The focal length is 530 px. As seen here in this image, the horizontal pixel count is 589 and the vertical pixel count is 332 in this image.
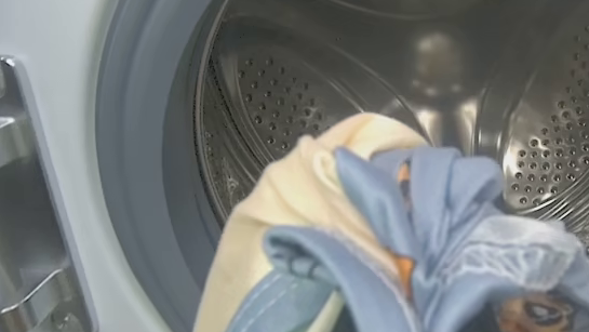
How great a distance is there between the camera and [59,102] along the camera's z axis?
24.0 centimetres

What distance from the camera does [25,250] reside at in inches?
10.47

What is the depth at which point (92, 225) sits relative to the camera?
0.27 meters

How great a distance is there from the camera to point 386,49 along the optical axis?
1.657 feet

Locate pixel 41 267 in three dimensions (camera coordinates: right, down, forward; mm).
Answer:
(-112, 46, 272)

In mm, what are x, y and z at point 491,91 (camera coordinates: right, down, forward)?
(194, -75, 505)

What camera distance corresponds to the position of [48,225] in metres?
0.27

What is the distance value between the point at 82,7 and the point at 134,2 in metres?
0.02

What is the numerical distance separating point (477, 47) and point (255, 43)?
0.21 m

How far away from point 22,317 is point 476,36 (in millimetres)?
405

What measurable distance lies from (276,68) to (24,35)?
322 mm

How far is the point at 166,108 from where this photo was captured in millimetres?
232

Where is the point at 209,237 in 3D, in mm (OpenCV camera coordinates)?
(-44, 38, 300)

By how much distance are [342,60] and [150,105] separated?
0.32m

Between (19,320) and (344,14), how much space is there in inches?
14.04

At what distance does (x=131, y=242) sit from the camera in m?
0.27

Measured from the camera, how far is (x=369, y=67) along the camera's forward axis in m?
0.52

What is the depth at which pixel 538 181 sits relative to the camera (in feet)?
1.76
